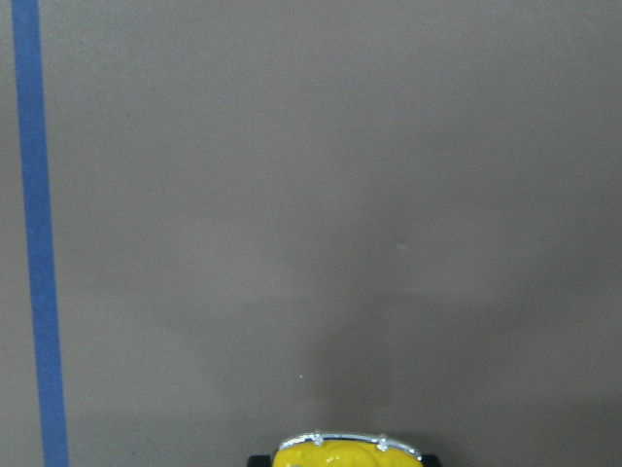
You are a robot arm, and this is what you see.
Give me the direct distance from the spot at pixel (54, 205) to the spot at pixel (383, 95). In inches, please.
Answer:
5.1
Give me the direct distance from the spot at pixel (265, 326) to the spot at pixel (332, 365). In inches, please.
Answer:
1.2
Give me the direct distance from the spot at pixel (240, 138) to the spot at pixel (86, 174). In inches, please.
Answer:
2.4
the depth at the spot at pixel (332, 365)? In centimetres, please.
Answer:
17.4
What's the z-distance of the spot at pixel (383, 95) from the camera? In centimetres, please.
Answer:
16.5
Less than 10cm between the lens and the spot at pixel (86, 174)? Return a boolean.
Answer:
False
